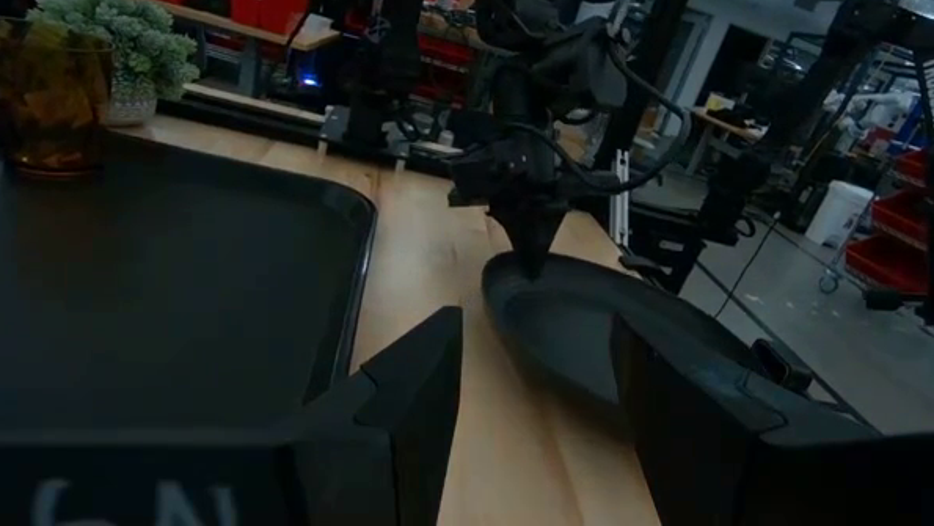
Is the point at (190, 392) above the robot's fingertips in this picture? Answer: No
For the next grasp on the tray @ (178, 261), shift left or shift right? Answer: Left
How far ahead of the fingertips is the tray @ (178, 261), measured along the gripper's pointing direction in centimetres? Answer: 27.3 cm
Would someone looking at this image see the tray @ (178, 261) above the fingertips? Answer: Yes
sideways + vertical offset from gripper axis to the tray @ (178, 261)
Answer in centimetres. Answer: Left by 26.4 cm / down by 9.1 cm
